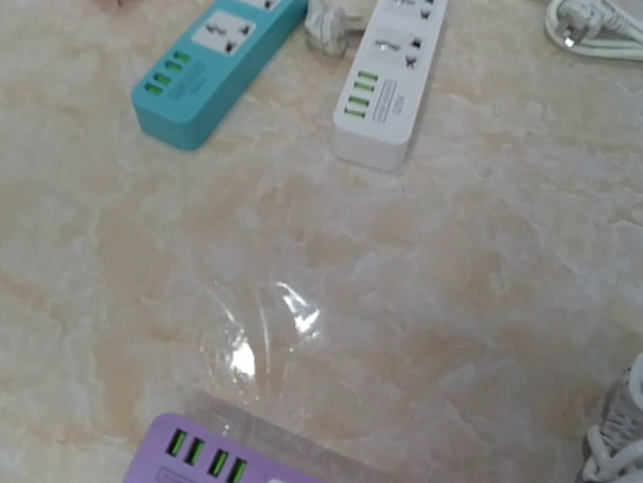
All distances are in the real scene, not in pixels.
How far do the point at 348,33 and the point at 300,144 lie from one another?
101mm

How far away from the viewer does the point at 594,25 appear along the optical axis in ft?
1.193

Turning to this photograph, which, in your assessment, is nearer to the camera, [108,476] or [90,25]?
[108,476]

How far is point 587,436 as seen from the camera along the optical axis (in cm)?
27.6

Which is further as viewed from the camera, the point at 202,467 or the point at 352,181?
the point at 352,181

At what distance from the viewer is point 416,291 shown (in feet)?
1.018

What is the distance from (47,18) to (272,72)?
0.197 metres

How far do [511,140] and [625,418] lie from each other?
193 millimetres

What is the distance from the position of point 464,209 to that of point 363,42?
0.129 meters

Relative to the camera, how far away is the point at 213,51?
1.125 feet

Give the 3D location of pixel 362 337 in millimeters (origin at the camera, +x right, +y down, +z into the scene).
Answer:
(22, 53, 298)

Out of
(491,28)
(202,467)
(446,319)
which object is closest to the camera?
(202,467)

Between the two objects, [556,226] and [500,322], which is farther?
[556,226]

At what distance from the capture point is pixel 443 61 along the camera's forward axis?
38.7cm

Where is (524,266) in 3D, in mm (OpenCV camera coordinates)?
(123, 15, 320)

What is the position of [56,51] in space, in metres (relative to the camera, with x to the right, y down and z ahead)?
(-0.202, -0.144, 0.379)

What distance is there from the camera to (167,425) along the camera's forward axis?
24.4 centimetres

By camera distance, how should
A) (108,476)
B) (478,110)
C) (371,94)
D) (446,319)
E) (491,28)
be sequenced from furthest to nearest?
(491,28)
(478,110)
(371,94)
(446,319)
(108,476)

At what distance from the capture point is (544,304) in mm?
310

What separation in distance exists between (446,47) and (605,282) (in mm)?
206

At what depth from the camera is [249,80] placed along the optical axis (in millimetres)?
366

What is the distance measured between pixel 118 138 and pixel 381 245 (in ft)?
0.611

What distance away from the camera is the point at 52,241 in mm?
313
